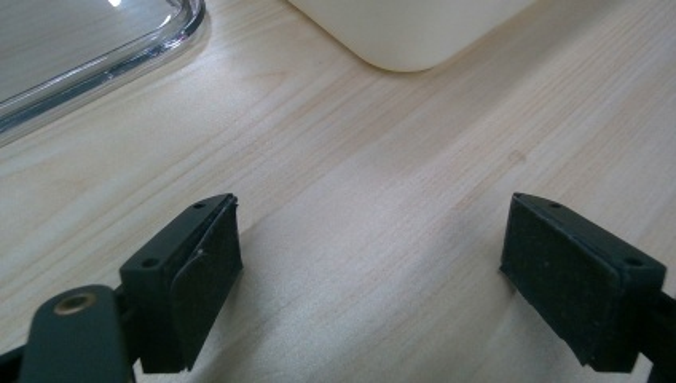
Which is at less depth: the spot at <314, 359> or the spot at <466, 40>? spot at <314, 359>
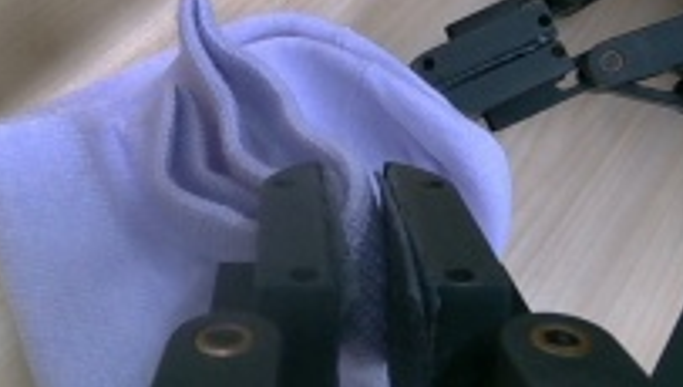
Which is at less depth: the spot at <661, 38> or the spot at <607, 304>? spot at <661, 38>
